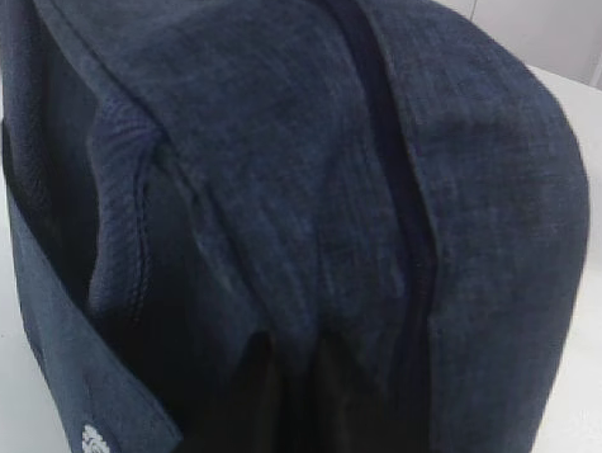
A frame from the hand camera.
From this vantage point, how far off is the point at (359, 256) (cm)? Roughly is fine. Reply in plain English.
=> Close to 12cm.
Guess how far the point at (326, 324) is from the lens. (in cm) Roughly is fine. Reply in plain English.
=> The depth is 11cm.
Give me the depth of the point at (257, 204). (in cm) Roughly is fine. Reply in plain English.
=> 11cm or so.
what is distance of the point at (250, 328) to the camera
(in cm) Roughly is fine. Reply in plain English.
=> About 11cm from the camera.
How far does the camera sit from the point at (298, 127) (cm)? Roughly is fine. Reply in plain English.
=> Somewhere near 11cm.
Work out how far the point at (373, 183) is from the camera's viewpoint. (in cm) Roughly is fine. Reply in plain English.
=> Around 12cm.
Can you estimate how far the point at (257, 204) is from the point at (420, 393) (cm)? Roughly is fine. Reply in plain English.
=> About 5cm.
